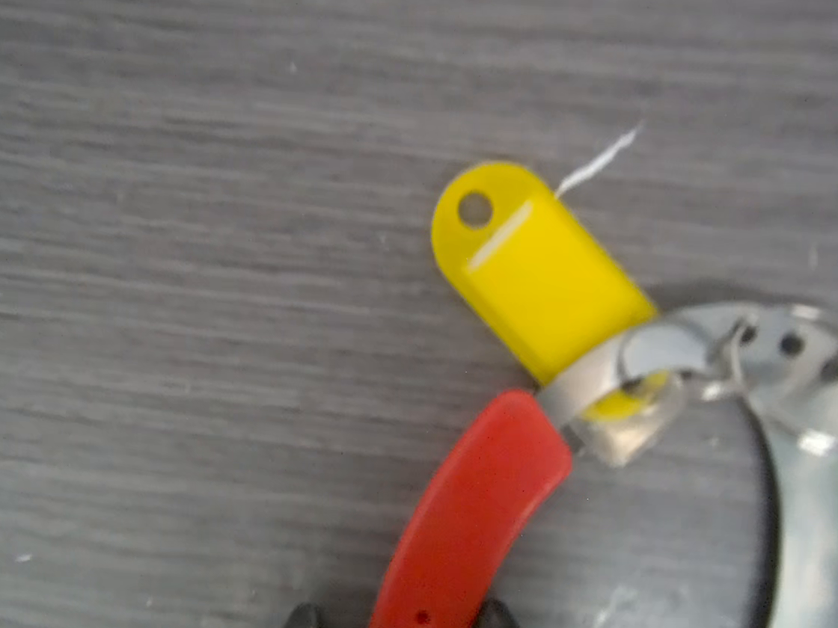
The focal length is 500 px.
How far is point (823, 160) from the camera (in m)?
0.086
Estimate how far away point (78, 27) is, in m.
0.092
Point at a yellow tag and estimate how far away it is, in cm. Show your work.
Position in the image: (524, 263)
Edges: (452, 182), (597, 344)
Apparent span = √((597 − 452)² + (344 − 182)²) = 217 px
True span ≈ 3.7 cm
Distance = focal length × true span ÷ apparent span = 500 × 3.7 ÷ 217 = 8.5 cm
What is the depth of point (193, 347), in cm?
9.5
